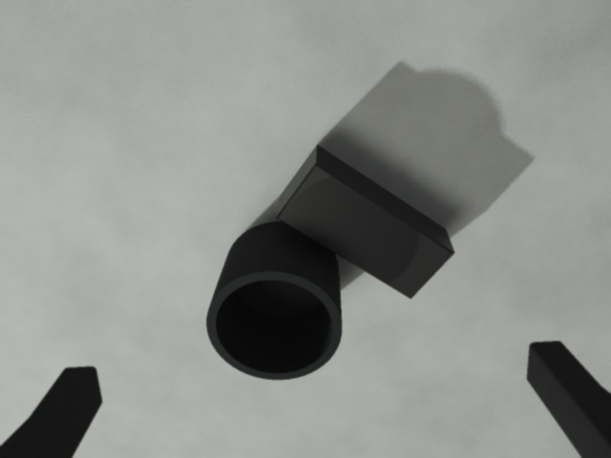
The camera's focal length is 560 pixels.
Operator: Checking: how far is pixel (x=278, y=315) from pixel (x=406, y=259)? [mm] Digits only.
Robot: 74
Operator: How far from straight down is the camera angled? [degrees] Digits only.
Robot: 28
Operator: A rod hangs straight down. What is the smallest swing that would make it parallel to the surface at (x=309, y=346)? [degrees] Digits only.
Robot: 1
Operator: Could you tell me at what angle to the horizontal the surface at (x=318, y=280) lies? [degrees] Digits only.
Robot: 90
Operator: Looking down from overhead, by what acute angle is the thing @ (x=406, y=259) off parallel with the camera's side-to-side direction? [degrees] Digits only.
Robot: 34
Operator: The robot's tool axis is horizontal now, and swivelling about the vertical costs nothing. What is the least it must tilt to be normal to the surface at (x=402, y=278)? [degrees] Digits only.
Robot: 90
